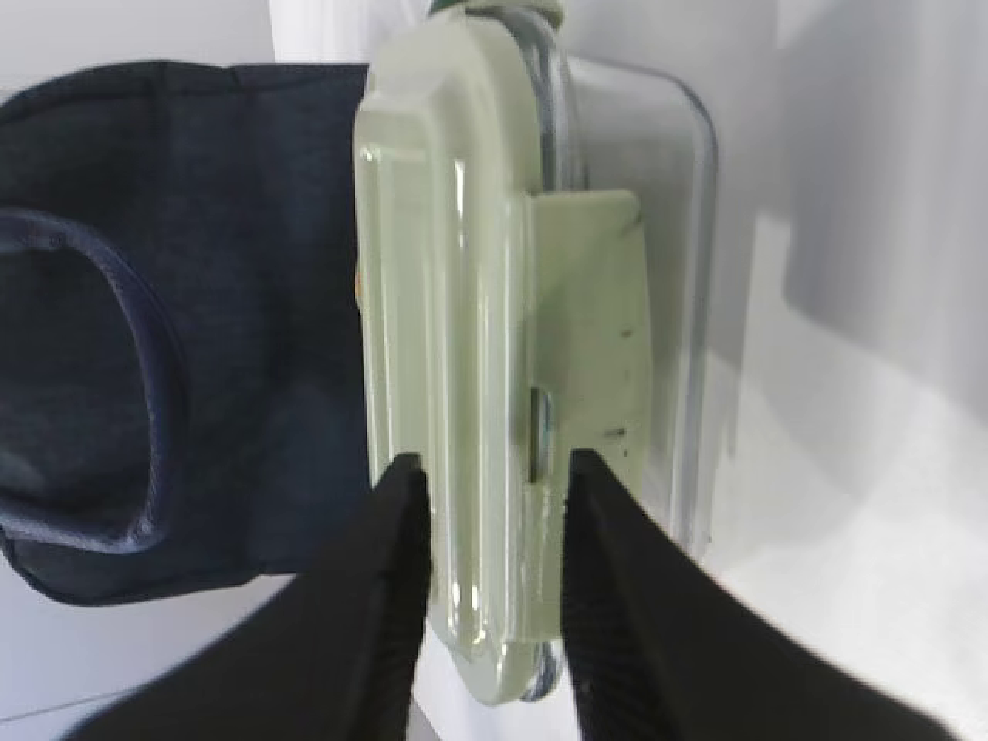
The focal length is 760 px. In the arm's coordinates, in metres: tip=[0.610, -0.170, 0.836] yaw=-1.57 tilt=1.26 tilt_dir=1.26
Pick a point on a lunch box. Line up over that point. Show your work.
Lunch box: at (462, 311)
Spot straight below the gripper: (814, 461)
Offset right in the image ~ -0.023 m
Offset up in the image ~ 0.028 m
Image right, in the arm's axes = (cos(yaw), sin(yaw)) = (cos(-1.57), sin(-1.57)) = (0.001, -1.000)
Image up, in the arm's axes = (-sin(yaw), cos(yaw)) = (1.000, 0.001)
Move = offset right * image right + offset up * image up = -0.023 * (0.001, -1.000) + 0.028 * (1.000, 0.001) = (0.028, 0.023) m
Target = tip + move = (0.610, -0.170) + (0.028, 0.023) = (0.638, -0.147) m
Length of the move = sqrt(0.028**2 + 0.023**2) = 0.036 m
Lined up before moving (within 0.02 m)? 0.036 >= 0.02, so no
